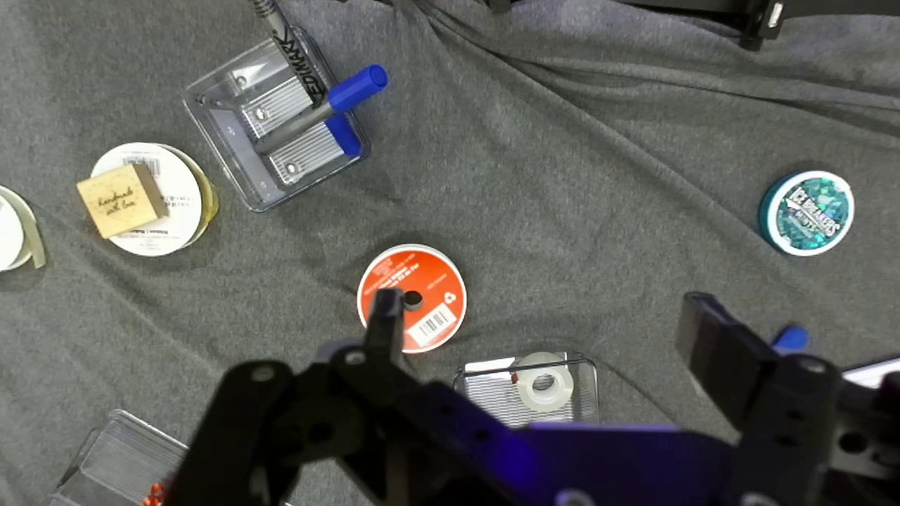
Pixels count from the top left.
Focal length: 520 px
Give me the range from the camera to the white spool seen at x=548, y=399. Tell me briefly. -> I'd say 0.509 m.
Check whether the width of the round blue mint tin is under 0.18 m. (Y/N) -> Y
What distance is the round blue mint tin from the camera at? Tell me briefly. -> The depth is 0.480 m.
